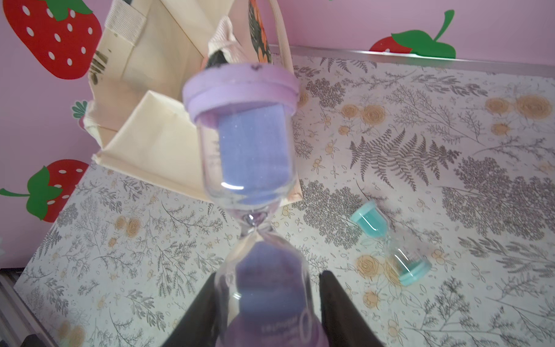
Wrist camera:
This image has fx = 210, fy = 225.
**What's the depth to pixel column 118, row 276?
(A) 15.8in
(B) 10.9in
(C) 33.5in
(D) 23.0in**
A

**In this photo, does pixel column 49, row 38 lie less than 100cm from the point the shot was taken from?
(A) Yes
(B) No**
A

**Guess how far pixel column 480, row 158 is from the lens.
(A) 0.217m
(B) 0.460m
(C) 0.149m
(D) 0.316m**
D

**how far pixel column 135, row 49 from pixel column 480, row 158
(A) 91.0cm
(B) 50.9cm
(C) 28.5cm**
B

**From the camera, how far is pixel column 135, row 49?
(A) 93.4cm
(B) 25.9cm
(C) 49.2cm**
B

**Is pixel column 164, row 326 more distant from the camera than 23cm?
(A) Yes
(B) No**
A

